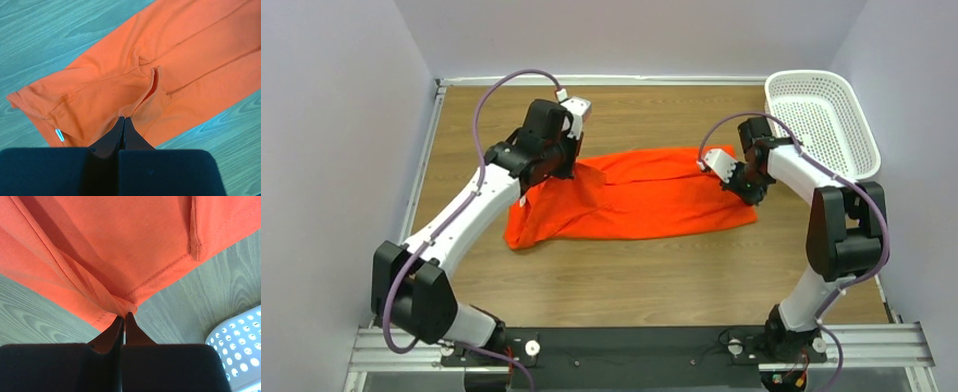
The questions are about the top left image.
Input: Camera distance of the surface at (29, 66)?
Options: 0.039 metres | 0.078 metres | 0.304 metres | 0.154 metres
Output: 0.304 metres
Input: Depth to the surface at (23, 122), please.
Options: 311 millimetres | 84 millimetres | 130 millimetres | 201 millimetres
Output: 311 millimetres
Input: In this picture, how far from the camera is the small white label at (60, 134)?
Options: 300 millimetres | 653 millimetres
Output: 300 millimetres
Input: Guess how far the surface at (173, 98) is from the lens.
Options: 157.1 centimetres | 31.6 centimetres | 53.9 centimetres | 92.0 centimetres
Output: 31.6 centimetres
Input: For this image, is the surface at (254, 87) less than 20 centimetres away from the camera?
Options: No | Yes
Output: No
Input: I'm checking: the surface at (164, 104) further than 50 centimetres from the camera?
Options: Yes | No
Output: No
